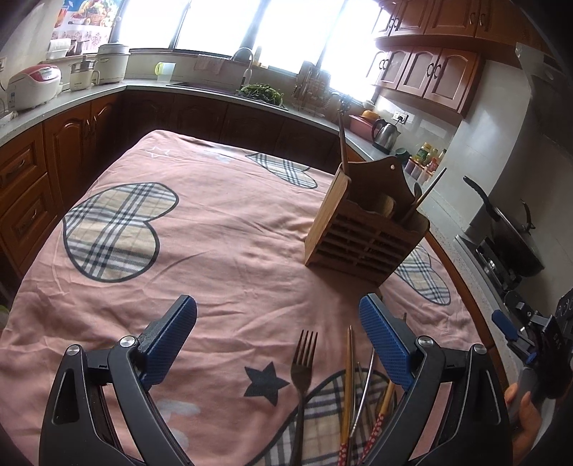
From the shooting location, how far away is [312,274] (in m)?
0.307

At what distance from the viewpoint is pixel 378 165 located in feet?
0.922

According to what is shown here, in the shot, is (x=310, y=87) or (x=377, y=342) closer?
(x=377, y=342)

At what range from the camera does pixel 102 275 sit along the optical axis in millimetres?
186

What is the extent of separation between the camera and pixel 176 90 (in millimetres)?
1003

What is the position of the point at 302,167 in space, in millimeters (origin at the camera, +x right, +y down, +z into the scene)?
(75, -191, 608)

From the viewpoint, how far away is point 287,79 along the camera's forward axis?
1.462 meters

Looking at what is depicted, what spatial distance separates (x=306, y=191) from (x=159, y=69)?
153.7 cm

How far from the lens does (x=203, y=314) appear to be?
206 mm

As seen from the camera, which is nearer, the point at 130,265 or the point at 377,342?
the point at 377,342

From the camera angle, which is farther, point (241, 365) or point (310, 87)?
point (310, 87)

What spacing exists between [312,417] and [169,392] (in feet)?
0.437

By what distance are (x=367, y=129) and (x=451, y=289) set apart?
4.723 feet

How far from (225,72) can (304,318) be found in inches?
72.11

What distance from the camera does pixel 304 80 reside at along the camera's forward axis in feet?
4.421

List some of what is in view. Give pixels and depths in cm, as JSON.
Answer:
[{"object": "holder", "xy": [361, 239], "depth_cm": 28.4}, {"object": "fork", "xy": [304, 361], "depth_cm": 20.2}]

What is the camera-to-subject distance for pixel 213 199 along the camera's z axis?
14.20 inches

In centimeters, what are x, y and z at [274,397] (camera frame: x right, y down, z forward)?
(-0.1, 14.9, 16.4)
